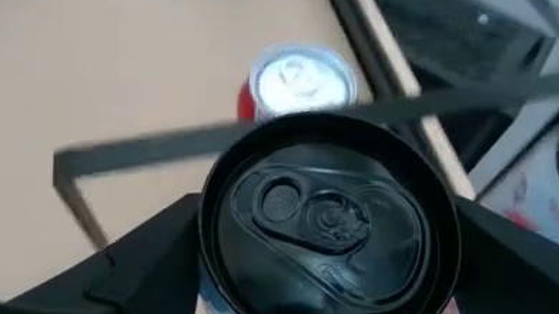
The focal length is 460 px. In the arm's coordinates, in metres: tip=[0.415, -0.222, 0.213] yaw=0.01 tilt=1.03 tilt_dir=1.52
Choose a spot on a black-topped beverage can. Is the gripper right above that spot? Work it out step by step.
Black-topped beverage can: at (328, 233)
Where the gripper would land: (327, 214)
Error right in the image ≈ -0.003 m
Error up in the image ≈ -0.011 m
Image right, in the arm's axes = (cos(yaw), sin(yaw)) = (cos(0.01), sin(0.01)) = (1.000, 0.010)
Image up, in the arm's axes = (-sin(yaw), cos(yaw)) = (-0.010, 1.000)
Move = error right * image right + error up * image up = -0.003 * (1.000, 0.010) + (-0.011) * (-0.010, 1.000) = (-0.003, -0.011) m
New position = tip + move = (0.415, -0.222) + (-0.003, -0.011) = (0.412, -0.233) m
Distance to move = sqrt((-0.003)^2 + (-0.011)^2) = 0.011 m
Lined up (within 0.02 m)? 0.011 < 0.02, so yes
